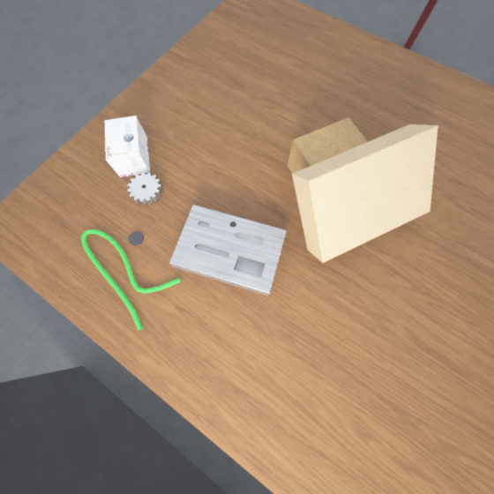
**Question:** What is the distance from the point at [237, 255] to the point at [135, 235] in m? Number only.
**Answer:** 0.15

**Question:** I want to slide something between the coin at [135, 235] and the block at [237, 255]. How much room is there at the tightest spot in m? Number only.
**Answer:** 0.06

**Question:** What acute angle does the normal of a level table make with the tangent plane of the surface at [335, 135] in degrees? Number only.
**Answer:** 90

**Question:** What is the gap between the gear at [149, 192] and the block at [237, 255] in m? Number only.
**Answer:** 0.06

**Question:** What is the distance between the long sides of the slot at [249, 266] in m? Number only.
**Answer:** 0.02

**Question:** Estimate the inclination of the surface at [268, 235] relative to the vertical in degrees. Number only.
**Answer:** 89

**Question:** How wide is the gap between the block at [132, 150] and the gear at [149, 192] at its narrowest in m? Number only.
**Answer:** 0.01

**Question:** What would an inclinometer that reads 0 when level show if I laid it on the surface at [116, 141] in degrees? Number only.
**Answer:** 0

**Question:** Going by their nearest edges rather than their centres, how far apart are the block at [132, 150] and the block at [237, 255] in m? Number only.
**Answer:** 0.10

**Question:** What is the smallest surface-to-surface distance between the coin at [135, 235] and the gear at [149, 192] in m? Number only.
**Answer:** 0.04

